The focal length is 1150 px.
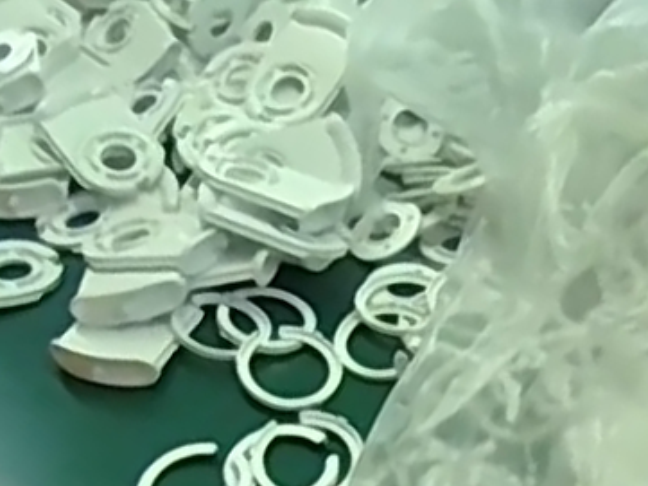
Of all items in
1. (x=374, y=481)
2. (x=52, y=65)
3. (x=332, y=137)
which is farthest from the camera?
(x=52, y=65)

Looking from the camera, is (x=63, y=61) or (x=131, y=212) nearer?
(x=131, y=212)

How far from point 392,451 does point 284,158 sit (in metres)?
0.265

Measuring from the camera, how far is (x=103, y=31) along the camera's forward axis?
0.841m

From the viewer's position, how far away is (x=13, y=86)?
2.483 feet

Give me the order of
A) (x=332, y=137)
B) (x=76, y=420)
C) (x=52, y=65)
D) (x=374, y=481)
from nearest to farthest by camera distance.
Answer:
(x=374, y=481) < (x=76, y=420) < (x=332, y=137) < (x=52, y=65)

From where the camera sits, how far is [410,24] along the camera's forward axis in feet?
2.283

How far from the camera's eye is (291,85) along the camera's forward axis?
0.721m

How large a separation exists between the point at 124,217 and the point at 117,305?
0.103 m

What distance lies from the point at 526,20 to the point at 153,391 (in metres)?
0.294

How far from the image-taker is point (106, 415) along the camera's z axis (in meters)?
0.570

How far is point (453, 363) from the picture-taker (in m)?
0.471

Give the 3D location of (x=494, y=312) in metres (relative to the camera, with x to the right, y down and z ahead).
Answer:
(0.071, 0.029, 0.480)

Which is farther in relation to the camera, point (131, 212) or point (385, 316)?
point (131, 212)

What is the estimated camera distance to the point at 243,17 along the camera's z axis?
82.5 cm

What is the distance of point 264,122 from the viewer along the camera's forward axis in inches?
27.63

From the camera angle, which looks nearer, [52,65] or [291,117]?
[291,117]

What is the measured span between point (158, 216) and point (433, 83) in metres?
0.178

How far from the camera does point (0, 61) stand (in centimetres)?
78.3

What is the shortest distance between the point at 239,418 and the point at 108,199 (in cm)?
21.4

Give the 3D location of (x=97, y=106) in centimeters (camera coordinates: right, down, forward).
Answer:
(-14.1, -8.5, 71.8)

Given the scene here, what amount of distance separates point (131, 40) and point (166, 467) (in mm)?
389

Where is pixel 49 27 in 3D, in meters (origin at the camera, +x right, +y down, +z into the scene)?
(-0.195, -0.153, 0.818)
